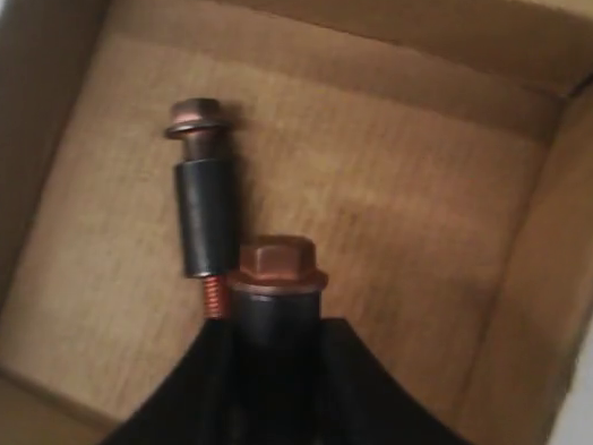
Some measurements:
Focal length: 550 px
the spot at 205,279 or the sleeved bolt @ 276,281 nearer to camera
The sleeved bolt @ 276,281.

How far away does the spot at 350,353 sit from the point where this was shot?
100 millimeters.

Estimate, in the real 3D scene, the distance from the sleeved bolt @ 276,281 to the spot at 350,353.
19 millimeters.

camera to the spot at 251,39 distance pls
181 millimeters.

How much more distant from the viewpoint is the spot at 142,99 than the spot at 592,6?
54 millimeters.

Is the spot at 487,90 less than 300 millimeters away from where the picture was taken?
Yep.

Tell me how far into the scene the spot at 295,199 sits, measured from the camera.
177 millimeters.

